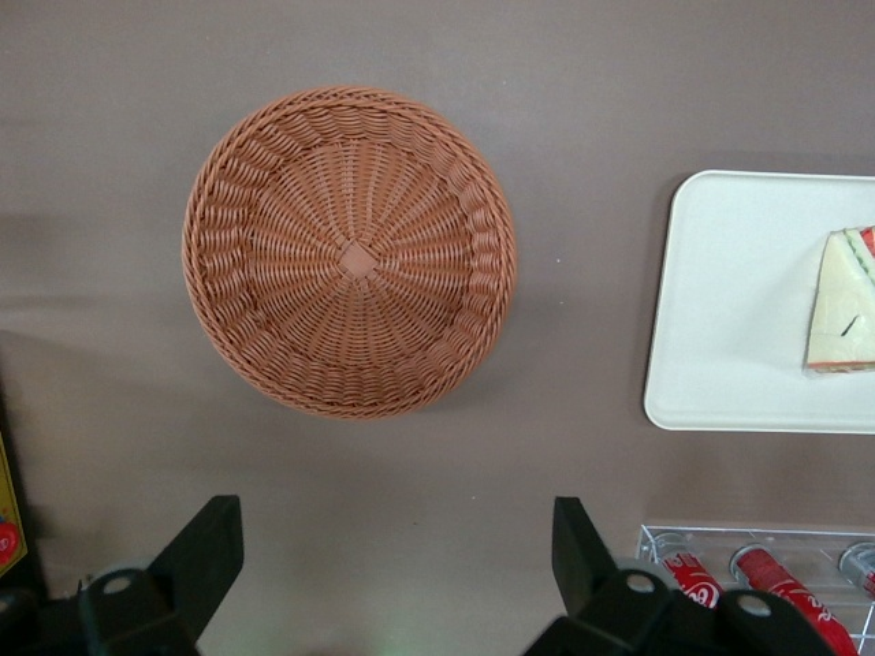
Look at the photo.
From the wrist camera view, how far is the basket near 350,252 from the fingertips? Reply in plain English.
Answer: From the fingertips, the distance to the basket near 350,252 comes to 37.4 cm.
